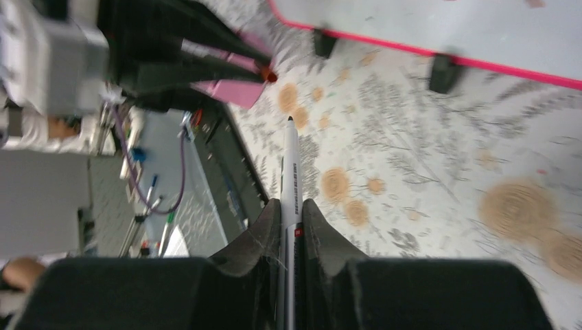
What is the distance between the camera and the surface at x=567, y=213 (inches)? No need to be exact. Roughly 8 inches
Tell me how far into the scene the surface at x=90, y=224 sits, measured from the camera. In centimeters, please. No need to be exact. Roughly 217 centimeters
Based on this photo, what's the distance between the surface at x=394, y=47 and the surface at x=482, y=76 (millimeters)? Roughly 78 millimeters
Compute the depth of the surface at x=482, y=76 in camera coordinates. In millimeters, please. Roughly 235 millimeters
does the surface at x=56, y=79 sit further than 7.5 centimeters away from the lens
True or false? True
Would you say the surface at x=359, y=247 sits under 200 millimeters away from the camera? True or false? False
